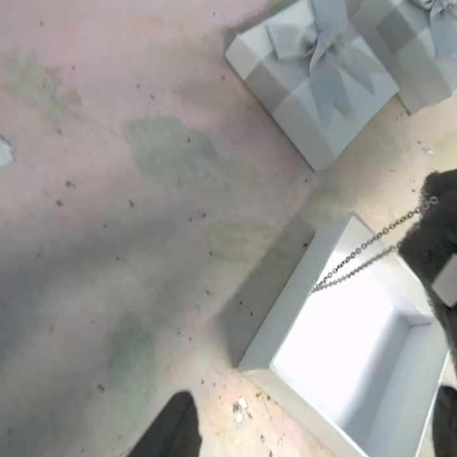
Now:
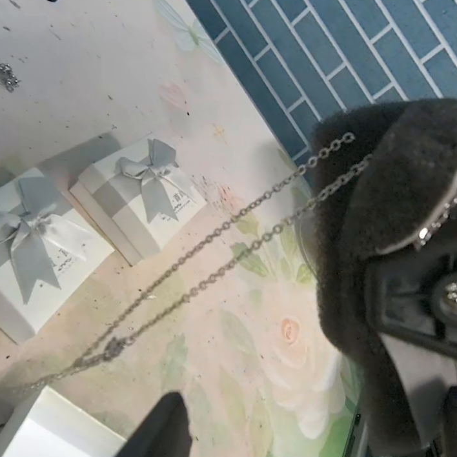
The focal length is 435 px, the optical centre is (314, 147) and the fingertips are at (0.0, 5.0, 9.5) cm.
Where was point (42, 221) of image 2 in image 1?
[336, 42]
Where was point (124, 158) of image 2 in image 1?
out of view
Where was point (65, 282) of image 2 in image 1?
[357, 113]
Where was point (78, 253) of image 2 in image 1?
[366, 87]
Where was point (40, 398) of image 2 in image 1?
[349, 226]
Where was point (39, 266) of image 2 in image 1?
[334, 91]
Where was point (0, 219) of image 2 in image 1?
[298, 32]
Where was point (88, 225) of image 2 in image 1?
[375, 56]
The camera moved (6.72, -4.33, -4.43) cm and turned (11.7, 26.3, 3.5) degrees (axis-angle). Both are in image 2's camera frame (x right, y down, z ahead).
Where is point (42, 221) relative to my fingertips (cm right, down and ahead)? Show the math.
Match in image 1: (336, 42)
Lens distortion: small, but non-square pixels can throw off triangulation
Depth by eye ≈ 26.3 cm
Right of the camera ≈ -16.4 cm
Down from the camera ≈ 4.2 cm
From the fingertips = (right, down, depth) − fingertips = (-16.4, 4.2, 26.3) − (0.0, 5.0, 9.5) = (-16.4, -0.8, 16.8) cm
Between the fingers? no
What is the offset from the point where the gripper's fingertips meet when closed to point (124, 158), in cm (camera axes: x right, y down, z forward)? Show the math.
Match in image 1: out of view, so can't triangulate
Depth by eye ≈ 32.0 cm
Right of the camera = (x − centre x) × depth ÷ focal length = (124 − 314) × 32.0 ÷ 435 = -14.0 cm
Down from the camera = (y − centre y) × depth ÷ focal length = (158 − 147) × 32.0 ÷ 435 = 0.8 cm
From the fingertips = (right, down, depth) − fingertips = (-14.0, 0.8, 32.0) − (0.0, 5.0, 9.5) = (-14.0, -4.2, 22.5) cm
Between the fingers? no
